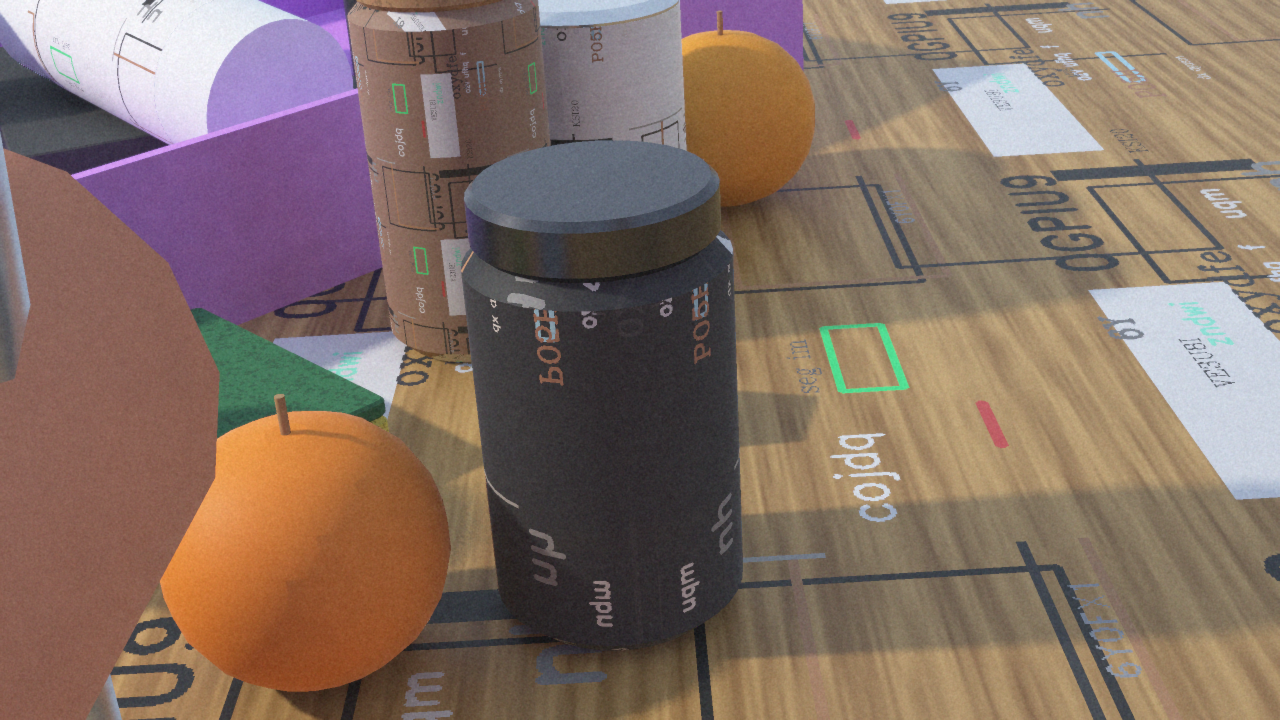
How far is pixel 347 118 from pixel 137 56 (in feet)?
0.40

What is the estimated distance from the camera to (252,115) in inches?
25.84

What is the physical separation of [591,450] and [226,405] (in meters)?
0.17

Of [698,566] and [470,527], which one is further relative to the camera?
[470,527]

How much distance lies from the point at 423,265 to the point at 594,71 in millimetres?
100

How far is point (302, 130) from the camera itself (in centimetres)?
59.7

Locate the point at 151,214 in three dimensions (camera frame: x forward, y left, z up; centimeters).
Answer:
(55.9, 17.7, 5.3)

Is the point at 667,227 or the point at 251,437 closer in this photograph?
the point at 667,227

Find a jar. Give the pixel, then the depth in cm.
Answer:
(606, 389), 35.9 cm

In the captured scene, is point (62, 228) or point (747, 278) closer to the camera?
point (62, 228)

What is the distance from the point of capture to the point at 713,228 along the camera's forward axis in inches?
14.34

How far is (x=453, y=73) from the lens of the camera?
1.656 feet

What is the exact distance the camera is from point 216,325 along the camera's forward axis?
538mm

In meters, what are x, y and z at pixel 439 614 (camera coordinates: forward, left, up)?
(0.418, 0.054, -0.069)

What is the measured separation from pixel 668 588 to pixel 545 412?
0.06m

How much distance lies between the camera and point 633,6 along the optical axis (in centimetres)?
56.9

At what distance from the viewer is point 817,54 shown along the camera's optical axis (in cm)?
90.3

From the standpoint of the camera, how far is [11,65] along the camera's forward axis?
2.740 feet
